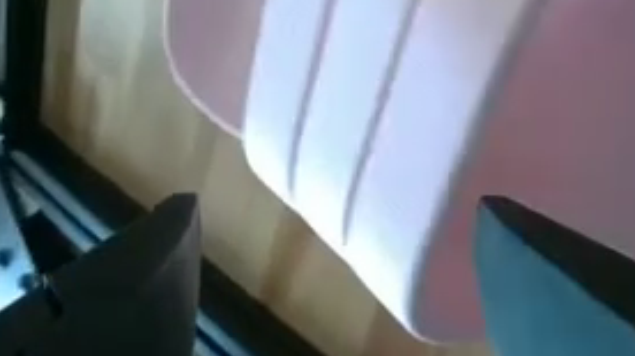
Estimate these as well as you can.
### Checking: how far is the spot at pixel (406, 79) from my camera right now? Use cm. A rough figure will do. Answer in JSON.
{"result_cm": 14}

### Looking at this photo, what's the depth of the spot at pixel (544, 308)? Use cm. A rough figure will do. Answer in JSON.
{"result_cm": 9}

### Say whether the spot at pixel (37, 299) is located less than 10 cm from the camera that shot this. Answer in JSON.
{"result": true}

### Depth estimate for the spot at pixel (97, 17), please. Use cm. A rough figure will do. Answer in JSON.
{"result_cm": 28}

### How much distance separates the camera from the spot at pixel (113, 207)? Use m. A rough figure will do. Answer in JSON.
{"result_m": 0.30}

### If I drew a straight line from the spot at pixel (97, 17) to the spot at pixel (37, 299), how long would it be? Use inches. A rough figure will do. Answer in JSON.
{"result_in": 9}

